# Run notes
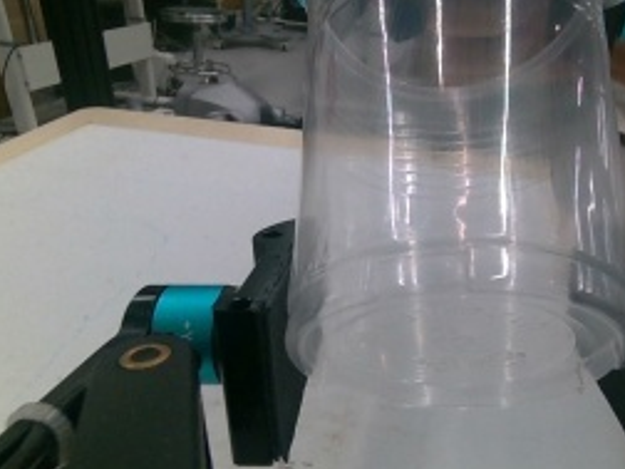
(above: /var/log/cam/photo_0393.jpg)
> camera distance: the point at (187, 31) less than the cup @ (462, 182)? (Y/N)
N
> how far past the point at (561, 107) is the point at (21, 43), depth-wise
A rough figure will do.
roughly 198 centimetres
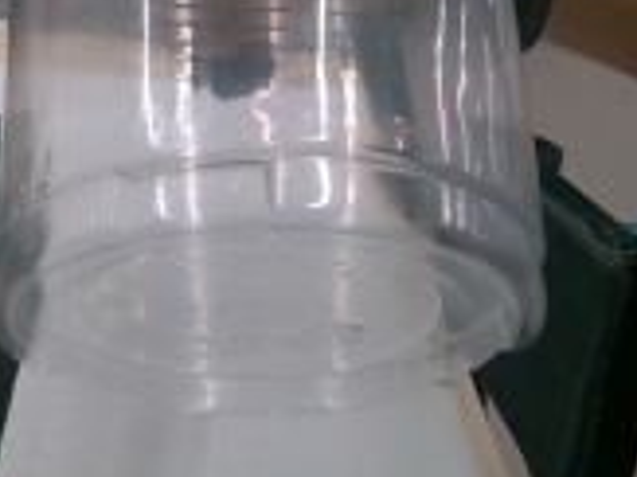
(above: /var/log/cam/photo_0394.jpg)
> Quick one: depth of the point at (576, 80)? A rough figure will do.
roughly 263 centimetres
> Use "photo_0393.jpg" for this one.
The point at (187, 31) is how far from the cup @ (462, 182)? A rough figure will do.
roughly 345 centimetres
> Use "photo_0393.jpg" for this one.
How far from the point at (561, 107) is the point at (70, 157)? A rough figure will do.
roughly 54 centimetres
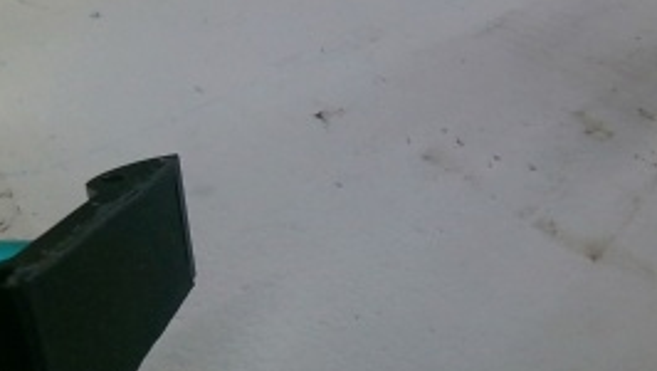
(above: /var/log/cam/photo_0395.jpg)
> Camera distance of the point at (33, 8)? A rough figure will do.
roughly 31 centimetres
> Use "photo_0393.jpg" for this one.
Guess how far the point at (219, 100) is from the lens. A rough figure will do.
roughly 207 centimetres
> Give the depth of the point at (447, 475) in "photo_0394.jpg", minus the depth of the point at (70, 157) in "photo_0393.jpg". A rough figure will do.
-25 centimetres
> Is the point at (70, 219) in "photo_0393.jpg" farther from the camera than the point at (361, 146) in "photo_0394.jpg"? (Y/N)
Y
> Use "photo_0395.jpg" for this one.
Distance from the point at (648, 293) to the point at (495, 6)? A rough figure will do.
roughly 21 centimetres
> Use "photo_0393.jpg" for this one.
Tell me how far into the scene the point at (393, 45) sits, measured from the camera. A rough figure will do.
roughly 8 centimetres
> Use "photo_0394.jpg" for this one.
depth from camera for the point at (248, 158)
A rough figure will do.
roughly 8 centimetres
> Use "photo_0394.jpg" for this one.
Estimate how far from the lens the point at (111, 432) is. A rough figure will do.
roughly 27 centimetres
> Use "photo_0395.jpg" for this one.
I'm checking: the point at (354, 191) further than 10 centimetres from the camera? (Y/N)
Y
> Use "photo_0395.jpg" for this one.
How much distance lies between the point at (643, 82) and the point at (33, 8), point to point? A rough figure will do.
roughly 32 centimetres
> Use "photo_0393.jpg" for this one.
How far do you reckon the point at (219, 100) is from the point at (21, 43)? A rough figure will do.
roughly 68 centimetres
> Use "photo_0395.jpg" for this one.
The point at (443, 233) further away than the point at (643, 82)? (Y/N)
N
